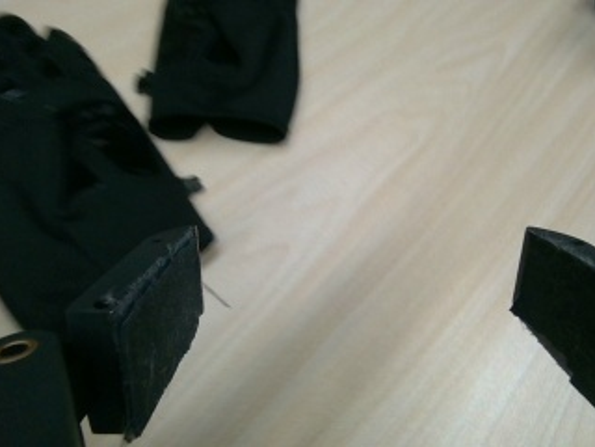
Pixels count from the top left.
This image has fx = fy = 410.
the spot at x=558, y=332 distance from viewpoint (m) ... 0.077
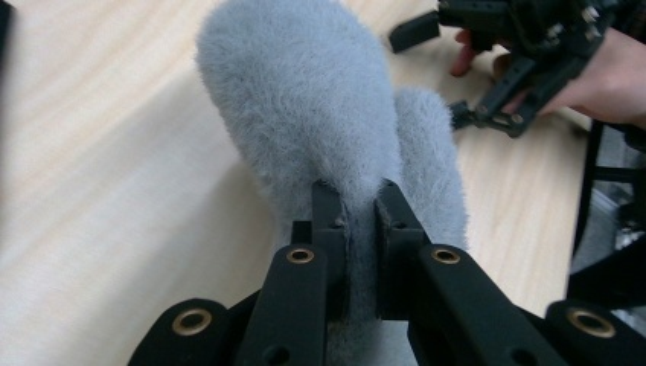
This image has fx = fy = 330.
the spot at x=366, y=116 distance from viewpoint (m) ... 0.106
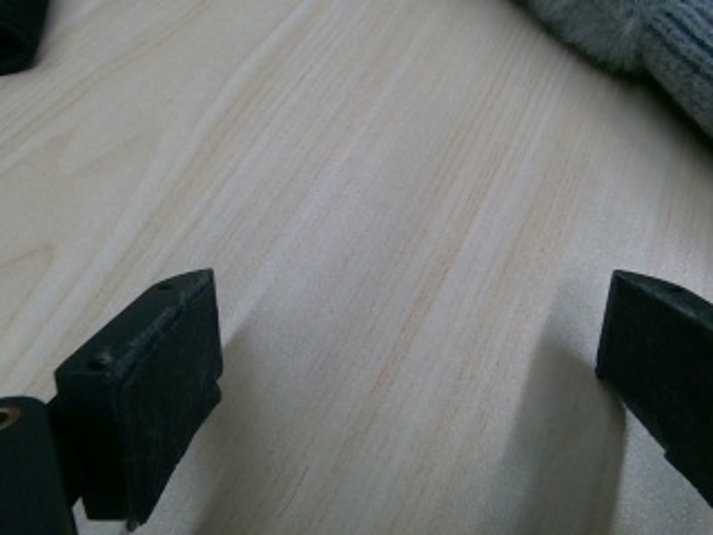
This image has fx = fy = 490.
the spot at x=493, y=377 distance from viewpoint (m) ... 0.104
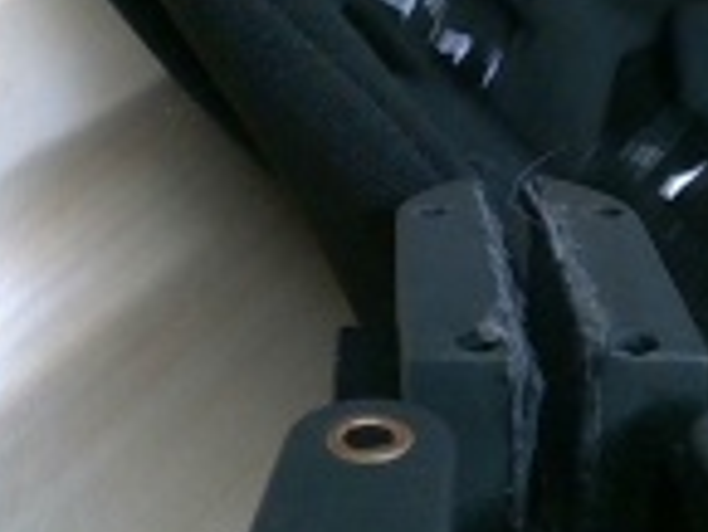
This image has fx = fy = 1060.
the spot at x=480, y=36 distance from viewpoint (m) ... 0.203
